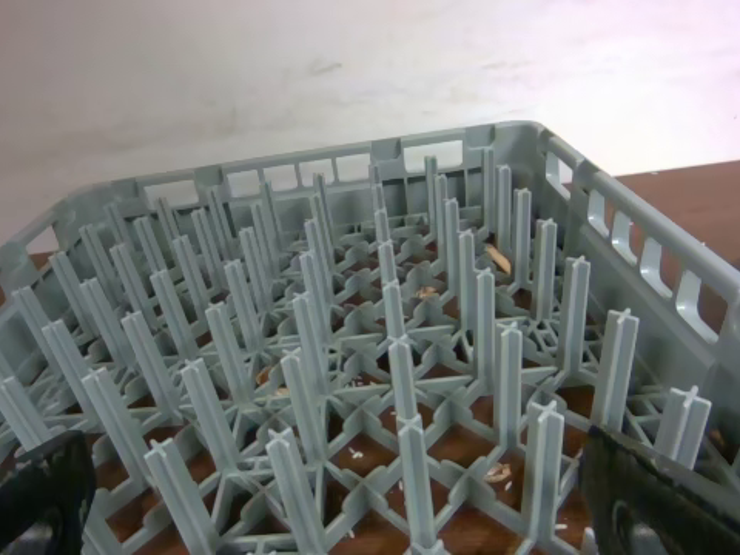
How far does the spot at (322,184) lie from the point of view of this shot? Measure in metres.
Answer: 0.519 metres
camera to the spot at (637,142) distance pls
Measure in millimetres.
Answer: 592 millimetres
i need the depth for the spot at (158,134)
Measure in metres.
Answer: 0.574 metres
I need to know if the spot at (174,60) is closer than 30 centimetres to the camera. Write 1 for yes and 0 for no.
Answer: 0
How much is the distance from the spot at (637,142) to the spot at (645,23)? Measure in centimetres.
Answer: 12.5 centimetres
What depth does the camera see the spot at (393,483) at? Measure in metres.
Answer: 0.271 metres
